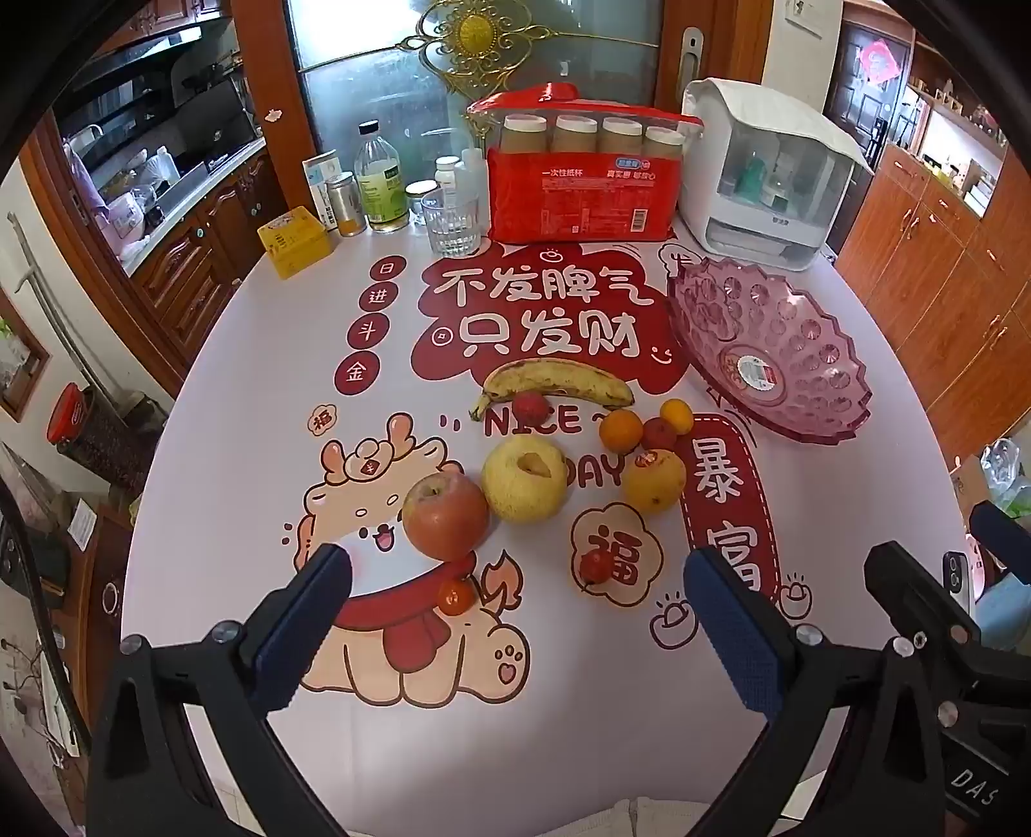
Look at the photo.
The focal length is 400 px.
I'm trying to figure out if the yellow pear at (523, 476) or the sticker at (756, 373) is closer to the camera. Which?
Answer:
the yellow pear
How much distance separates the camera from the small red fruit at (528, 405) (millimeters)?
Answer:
about 361 millimeters
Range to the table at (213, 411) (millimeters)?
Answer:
about 405 millimeters
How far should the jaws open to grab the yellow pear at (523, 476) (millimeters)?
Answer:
about 66 millimeters
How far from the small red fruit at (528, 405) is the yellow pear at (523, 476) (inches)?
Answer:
about 3.6 inches
